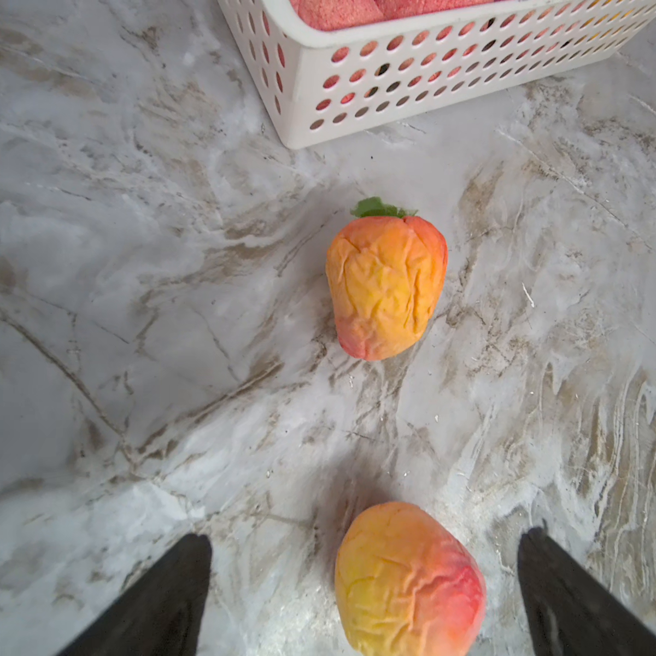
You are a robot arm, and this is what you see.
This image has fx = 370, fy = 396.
> Verify: TCP axis passes within 2 inches of the basket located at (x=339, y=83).
No.
> how much further does the gripper need to advance to be level with the basket
Approximately 5.7 inches.
